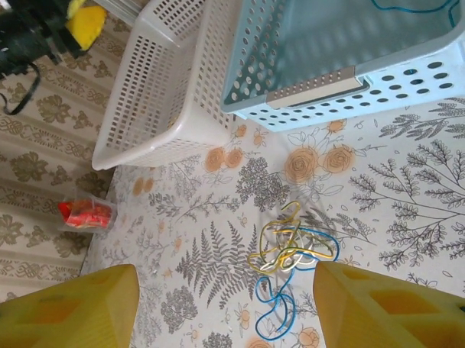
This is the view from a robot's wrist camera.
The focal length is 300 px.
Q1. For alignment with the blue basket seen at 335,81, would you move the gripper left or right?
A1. Right

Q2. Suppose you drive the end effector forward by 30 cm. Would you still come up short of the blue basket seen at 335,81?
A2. Nope

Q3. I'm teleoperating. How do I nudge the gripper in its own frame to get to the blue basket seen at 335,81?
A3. 8.2 cm to the right / 3.5 cm up / 15.2 cm forward

